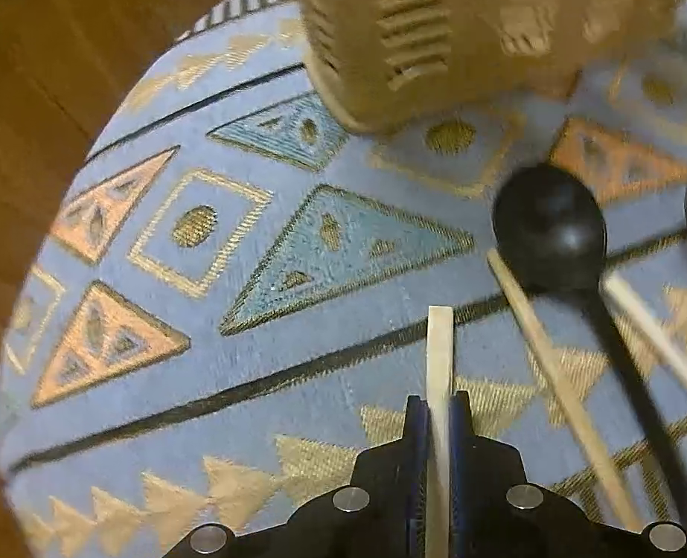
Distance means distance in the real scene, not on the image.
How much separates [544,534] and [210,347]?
122 mm

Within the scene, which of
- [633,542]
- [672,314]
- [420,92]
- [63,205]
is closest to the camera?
[633,542]

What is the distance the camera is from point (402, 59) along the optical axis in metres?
0.144

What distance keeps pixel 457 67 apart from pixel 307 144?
2.55 inches

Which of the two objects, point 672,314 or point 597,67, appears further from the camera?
point 597,67

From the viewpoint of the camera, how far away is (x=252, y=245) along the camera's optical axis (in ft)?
0.537

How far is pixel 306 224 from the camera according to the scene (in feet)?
0.533

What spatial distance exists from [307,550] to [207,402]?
0.090 m

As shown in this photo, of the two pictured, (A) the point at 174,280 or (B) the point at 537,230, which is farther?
(A) the point at 174,280

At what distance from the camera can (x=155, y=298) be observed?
0.165m

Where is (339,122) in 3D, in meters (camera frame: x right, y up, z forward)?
(-0.003, 0.062, 0.175)

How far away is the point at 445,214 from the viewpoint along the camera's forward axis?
0.503 ft

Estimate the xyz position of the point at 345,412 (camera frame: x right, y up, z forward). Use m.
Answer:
(0.000, -0.040, 0.136)

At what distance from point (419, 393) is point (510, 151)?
9.5cm

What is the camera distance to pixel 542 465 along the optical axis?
0.118 meters

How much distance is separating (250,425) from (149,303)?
0.062 m

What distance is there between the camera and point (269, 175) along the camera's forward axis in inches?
6.84

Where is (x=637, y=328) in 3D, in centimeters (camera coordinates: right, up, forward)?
(9.4, -1.6, 12.5)

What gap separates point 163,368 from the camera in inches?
6.05

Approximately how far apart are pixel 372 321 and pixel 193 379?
6.5cm

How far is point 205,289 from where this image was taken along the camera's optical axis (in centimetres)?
16.1

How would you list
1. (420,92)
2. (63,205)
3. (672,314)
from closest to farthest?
1. (672,314)
2. (420,92)
3. (63,205)

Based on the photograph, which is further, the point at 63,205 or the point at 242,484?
the point at 63,205
